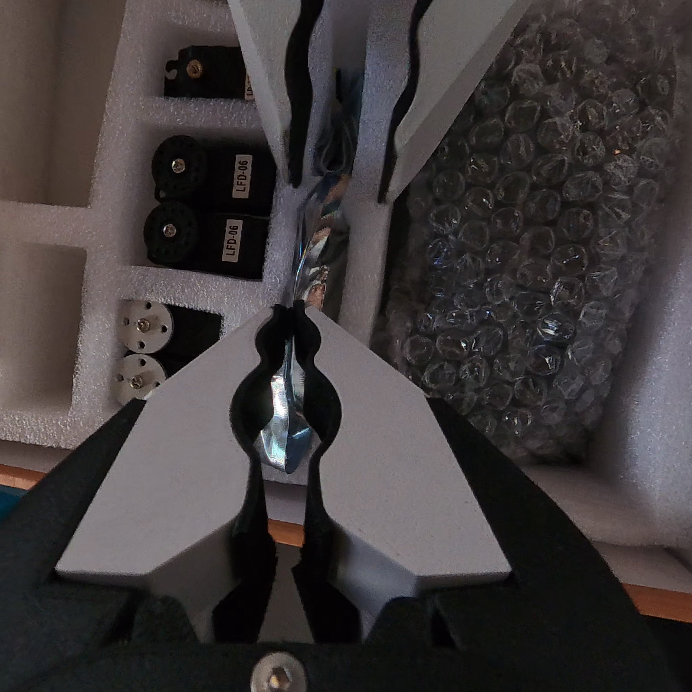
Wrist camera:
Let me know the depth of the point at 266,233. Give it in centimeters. 16.9cm from the camera.
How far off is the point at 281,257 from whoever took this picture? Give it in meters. I'd say 0.158m.
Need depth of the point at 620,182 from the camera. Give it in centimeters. Looks like 14.8cm.
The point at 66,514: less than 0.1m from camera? yes
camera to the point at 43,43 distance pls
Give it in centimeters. Roughly 20.3cm.
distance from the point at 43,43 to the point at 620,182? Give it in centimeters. I'd say 24.1cm.
